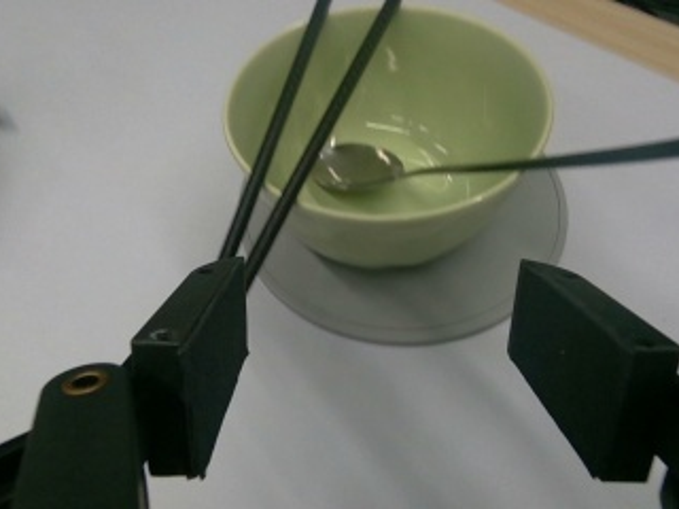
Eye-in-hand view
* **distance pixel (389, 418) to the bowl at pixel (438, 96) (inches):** 5.8
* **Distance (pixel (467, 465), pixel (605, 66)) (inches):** 10.2
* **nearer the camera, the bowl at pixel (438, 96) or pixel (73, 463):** pixel (73, 463)
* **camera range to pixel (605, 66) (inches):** 11.3
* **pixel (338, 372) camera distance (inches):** 7.4
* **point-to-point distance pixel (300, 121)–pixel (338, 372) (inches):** 4.6
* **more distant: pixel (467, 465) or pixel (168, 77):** pixel (168, 77)
